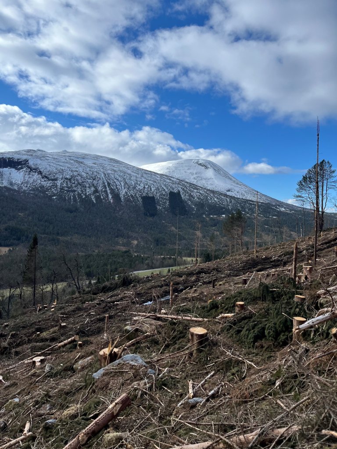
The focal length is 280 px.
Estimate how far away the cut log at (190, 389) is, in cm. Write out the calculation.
Edges: (190, 380), (191, 398)
Actual span ≈ 30.6 cm
Span in the image = √((191 − 190)² + (398 − 380)²) = 18 px
Depth = focal length × actual span / span in the image = 280 × 30.6 / 18 = 476.0 cm
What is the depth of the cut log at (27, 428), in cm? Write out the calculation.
Edges: (28, 421), (24, 434)
Actual span ≈ 22.7 cm
Span in the image = √((28 − 24)² + (434 − 421)²) = 14 px
Depth = focal length × actual span / span in the image = 280 × 22.7 / 14 = 454.0 cm
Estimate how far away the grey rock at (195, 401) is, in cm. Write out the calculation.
Edges: (187, 404), (203, 398)
Actual span ≈ 26.5 cm
Span in the image = √((203 − 187)² + (404 − 398)²) = 17 px
Depth = focal length × actual span / span in the image = 280 × 26.5 / 17 = 436.5 cm
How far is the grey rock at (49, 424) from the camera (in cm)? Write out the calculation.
Edges: (43, 426), (56, 421)
Actual span ≈ 23.8 cm
Span in the image = √((56 − 43)² + (426 − 421)²) = 14 px
Depth = focal length × actual span / span in the image = 280 × 23.8 / 14 = 476.0 cm
